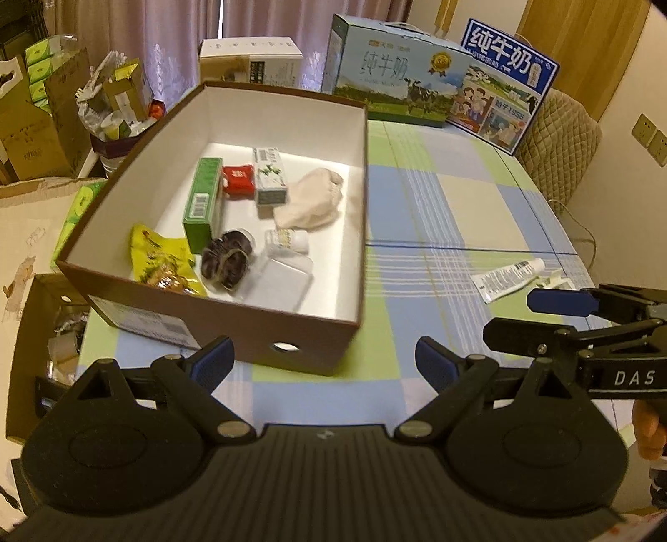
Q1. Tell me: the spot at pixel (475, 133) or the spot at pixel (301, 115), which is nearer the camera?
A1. The closer one is the spot at pixel (301, 115).

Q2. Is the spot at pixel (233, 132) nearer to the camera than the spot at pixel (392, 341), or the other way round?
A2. That would be the spot at pixel (392, 341).

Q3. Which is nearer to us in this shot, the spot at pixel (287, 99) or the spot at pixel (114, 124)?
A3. The spot at pixel (287, 99) is closer to the camera.

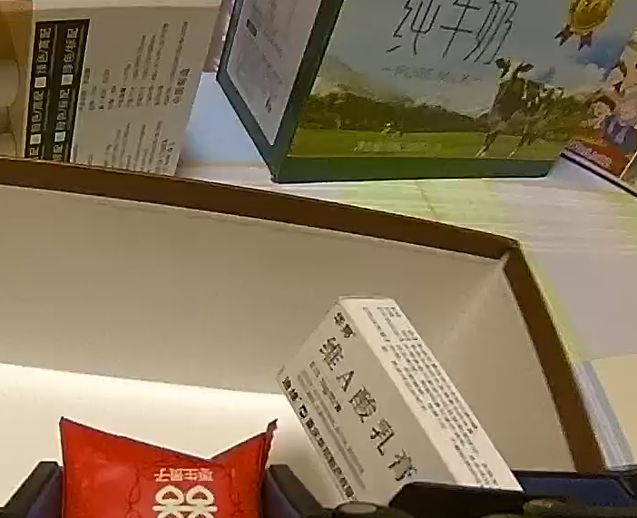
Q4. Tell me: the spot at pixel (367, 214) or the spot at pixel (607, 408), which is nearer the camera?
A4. The closer one is the spot at pixel (367, 214).

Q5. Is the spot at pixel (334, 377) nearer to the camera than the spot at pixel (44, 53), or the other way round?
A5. That would be the spot at pixel (334, 377).

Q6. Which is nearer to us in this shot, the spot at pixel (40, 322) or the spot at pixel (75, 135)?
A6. The spot at pixel (40, 322) is closer to the camera.

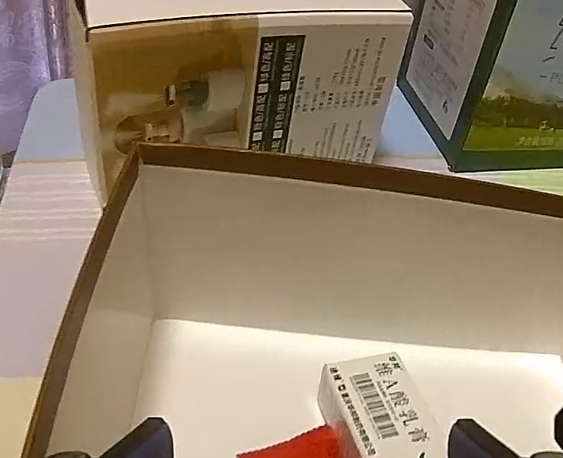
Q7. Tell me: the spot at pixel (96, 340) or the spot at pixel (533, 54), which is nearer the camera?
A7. The closer one is the spot at pixel (96, 340).

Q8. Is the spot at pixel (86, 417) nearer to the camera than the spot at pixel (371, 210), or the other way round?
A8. That would be the spot at pixel (86, 417).

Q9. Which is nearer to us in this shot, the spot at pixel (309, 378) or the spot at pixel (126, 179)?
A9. The spot at pixel (126, 179) is closer to the camera.

